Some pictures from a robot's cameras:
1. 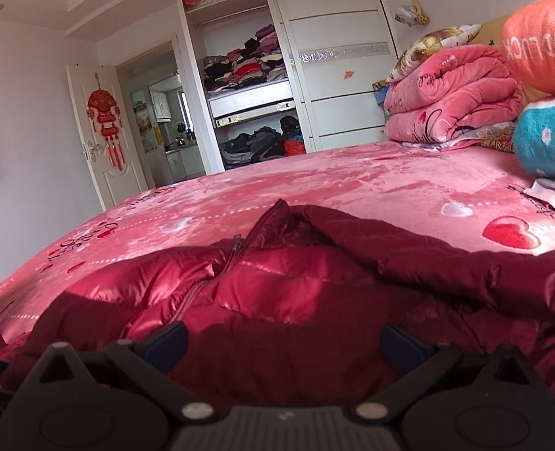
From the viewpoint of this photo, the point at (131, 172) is 2.71 m away.
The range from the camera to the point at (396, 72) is 1.04 m.
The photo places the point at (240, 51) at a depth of 2.27 m.
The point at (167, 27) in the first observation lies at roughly 2.31 m from the camera.
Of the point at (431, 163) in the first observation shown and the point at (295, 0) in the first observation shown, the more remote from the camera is the point at (295, 0) in the first observation shown.
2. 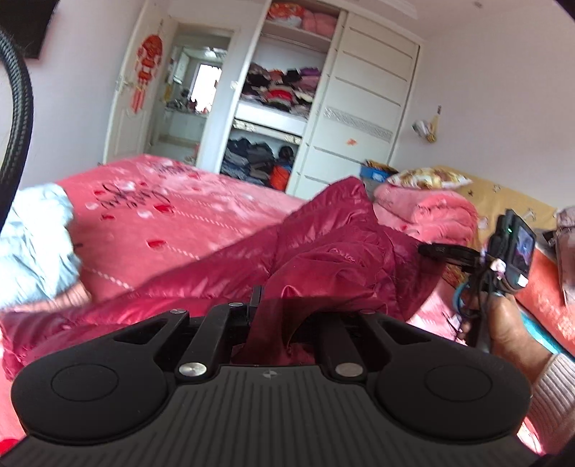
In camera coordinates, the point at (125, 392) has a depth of 0.05 m.
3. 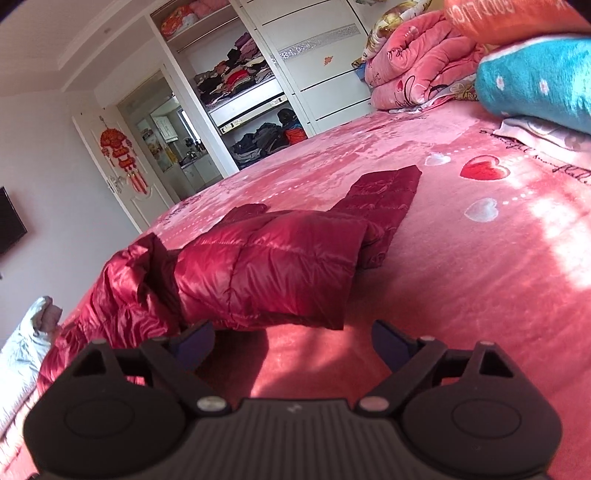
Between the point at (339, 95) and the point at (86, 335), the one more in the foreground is the point at (86, 335).
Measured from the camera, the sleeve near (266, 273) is 0.18 m away.
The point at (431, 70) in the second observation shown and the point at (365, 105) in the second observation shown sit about 0.85 m from each other.
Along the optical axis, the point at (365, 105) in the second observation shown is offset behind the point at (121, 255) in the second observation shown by 2.13 m.
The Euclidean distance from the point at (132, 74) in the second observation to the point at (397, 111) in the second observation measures 2.79 m.
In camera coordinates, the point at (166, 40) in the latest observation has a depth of 1.68 m.
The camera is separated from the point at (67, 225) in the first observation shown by 1.89 m.
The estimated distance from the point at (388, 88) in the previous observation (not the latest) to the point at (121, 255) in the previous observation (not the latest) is 2.94 m.
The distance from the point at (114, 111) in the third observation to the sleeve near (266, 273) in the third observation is 3.34 m.
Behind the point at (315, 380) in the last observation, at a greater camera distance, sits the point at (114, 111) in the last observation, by 2.08 m.
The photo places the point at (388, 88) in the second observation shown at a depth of 2.39 m.
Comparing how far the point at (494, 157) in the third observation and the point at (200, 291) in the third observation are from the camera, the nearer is the point at (200, 291) in the third observation.
